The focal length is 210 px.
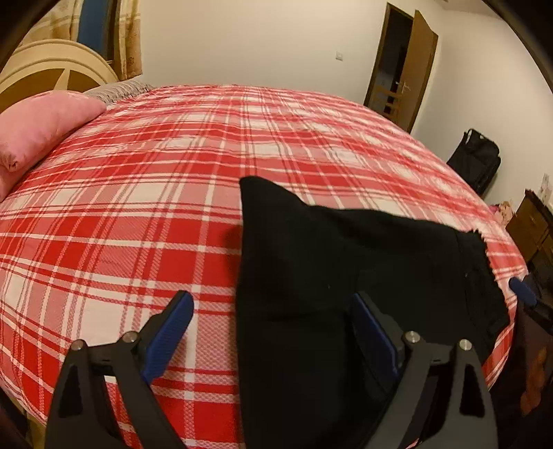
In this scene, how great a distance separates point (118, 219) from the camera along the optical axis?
16.6 centimetres

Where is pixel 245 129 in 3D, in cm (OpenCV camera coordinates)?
(-4.9, -20.7, 37.7)

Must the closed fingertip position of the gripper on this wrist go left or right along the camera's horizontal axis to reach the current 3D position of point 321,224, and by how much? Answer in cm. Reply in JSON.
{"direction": "right", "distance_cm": 4.4}

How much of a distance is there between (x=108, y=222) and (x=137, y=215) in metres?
0.03

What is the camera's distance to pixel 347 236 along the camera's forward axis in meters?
0.18

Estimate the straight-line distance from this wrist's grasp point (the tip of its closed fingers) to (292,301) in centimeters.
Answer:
1.6

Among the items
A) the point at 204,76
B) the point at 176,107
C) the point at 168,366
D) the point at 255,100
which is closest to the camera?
the point at 168,366

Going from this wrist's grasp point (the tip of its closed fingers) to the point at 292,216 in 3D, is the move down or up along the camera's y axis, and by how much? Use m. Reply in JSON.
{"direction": "up", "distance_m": 0.050}

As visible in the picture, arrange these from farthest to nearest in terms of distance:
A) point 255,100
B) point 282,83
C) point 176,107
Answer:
point 282,83, point 255,100, point 176,107

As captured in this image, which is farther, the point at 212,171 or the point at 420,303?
the point at 212,171

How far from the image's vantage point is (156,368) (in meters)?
0.06

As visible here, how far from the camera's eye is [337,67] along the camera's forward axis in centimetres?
145.6

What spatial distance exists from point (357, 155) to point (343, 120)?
302 millimetres

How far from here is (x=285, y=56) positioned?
4.372 feet

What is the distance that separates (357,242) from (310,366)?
11.7 centimetres

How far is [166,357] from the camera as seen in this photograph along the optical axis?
76mm

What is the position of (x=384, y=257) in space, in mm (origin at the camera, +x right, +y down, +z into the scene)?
(103, 21, 171)

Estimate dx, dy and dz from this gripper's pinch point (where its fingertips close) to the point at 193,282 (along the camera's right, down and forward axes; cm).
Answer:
(-5.5, -0.1, 1.1)

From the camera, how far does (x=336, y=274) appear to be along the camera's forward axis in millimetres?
150

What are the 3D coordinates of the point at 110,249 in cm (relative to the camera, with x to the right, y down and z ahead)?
(-13.6, 1.3, 14.3)

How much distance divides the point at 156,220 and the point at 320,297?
0.501ft

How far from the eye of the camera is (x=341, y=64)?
1.43 m

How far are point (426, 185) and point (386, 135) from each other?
0.32 metres

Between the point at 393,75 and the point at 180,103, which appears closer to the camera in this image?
the point at 180,103

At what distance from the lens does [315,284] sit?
0.454 ft

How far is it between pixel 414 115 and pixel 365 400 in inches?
109.87

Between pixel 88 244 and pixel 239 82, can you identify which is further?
pixel 239 82
